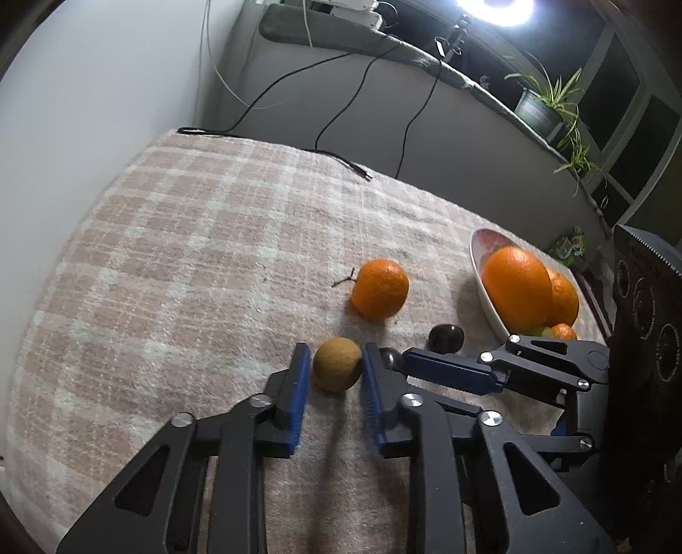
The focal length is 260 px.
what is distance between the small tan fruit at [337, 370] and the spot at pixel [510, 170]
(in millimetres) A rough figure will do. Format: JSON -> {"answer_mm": 725}
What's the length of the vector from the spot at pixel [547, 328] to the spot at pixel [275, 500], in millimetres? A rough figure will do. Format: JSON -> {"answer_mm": 225}
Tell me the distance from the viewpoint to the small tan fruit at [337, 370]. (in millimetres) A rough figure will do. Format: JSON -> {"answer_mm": 117}
